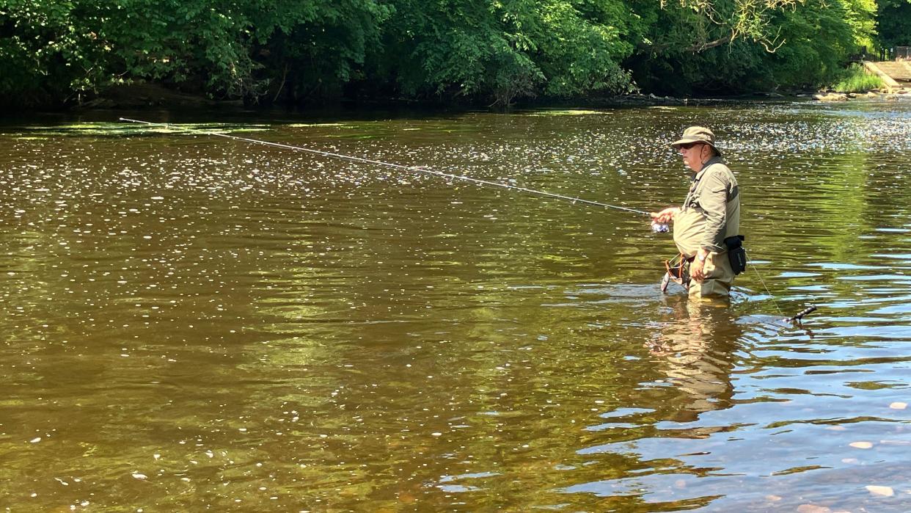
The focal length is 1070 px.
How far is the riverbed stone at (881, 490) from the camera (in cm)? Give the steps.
Edges: (866, 489), (894, 492)
True span ≈ 12.3 cm
Apparent span = √((894 − 866)² + (492 − 489)²) = 28 px
Depth = focal length × true span / apparent span = 1070 × 12.3 / 28 = 470.0 cm
